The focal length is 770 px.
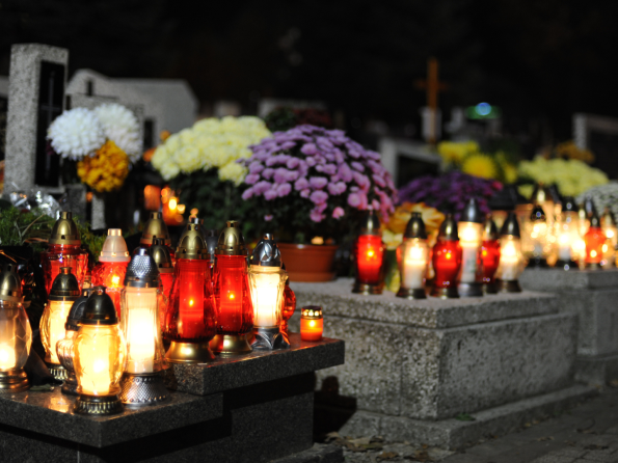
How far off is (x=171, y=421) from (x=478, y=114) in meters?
37.9

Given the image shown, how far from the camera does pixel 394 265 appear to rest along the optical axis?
5390 millimetres

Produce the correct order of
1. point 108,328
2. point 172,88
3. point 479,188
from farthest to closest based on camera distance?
point 172,88 > point 479,188 > point 108,328

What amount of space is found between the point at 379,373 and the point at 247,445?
128 cm

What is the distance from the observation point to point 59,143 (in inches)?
226

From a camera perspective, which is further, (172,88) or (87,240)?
(172,88)

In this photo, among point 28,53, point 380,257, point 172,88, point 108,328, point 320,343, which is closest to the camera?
point 108,328

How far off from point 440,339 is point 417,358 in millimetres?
194

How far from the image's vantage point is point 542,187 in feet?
22.9

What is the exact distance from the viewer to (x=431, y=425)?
4443 millimetres

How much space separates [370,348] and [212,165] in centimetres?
198

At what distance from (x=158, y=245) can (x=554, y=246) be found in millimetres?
4436

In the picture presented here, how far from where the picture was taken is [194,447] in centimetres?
333

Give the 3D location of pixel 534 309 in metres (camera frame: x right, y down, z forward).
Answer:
(1.57, 0.55, 5.31)

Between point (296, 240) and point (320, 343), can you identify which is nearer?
point (320, 343)

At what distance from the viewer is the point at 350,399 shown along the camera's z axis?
4.82 m

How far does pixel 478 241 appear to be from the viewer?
5.22 meters

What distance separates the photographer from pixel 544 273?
648 cm

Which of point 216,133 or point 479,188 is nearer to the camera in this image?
point 216,133

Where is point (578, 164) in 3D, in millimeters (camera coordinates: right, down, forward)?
(4012, -1000, 11344)

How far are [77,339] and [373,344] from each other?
2.23 meters

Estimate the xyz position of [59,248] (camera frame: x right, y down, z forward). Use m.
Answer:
(-1.15, 0.08, 3.62)

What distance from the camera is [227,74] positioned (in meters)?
48.1
